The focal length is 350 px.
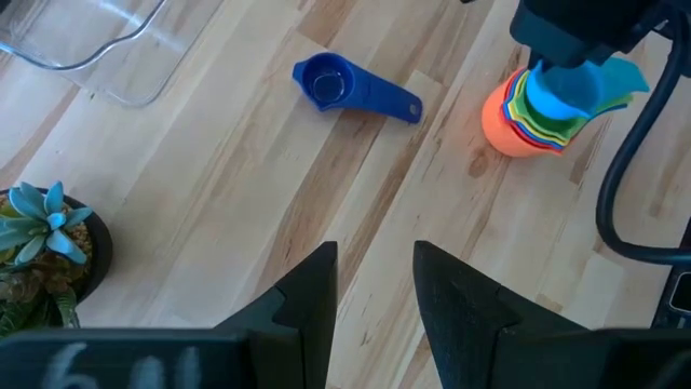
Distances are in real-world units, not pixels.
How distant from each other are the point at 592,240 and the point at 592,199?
1.78 inches

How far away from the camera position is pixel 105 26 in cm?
33.5

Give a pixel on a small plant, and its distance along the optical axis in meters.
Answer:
[43, 249], 0.227 meters

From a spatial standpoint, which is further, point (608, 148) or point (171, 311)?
point (608, 148)

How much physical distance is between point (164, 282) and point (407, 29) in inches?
13.89

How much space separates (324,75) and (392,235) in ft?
0.57

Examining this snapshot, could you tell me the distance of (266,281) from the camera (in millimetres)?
330

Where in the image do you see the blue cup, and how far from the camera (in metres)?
(351, 86), 0.341 metres

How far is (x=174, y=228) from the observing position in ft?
1.06

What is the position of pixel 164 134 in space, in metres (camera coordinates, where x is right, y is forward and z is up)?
(-0.175, 0.332, 0.060)

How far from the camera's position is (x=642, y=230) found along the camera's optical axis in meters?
0.39

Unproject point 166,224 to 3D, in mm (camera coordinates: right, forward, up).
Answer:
(-168, 324, -25)

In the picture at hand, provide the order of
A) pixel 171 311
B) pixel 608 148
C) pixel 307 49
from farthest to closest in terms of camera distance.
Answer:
pixel 608 148 > pixel 307 49 > pixel 171 311

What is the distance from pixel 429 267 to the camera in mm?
90

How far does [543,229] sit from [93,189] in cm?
44.9

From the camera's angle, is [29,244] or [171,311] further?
[171,311]

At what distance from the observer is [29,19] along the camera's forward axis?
326mm

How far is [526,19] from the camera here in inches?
7.41

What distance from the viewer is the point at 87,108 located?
325 millimetres
